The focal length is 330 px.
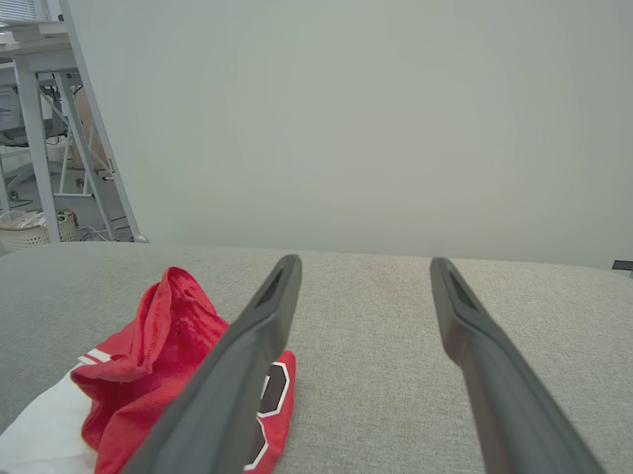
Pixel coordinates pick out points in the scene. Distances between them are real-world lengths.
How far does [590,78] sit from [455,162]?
9.70 inches

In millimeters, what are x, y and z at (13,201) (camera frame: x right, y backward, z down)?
(-2194, -2492, -261)

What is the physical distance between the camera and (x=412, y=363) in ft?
0.939

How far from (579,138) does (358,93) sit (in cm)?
39.9

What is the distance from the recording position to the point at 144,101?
2.538 feet

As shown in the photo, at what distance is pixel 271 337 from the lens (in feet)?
0.272

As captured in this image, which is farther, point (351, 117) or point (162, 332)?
point (351, 117)

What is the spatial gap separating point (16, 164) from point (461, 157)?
3425 millimetres

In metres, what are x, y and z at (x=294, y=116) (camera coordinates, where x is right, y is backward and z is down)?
(-0.045, -0.664, -0.244)

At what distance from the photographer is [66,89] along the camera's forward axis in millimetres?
1418

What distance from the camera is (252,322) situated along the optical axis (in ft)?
0.270

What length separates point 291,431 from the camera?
0.243m

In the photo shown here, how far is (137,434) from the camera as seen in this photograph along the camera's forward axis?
203 millimetres

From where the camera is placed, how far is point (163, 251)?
56.7cm

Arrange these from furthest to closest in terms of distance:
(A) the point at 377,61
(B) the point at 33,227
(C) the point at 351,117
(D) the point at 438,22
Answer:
(B) the point at 33,227, (C) the point at 351,117, (A) the point at 377,61, (D) the point at 438,22

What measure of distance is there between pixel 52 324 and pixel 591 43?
833 mm

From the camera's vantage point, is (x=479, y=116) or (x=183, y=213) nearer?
(x=479, y=116)

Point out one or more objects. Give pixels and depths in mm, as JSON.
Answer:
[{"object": "garment", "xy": [156, 355], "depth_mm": 227}]
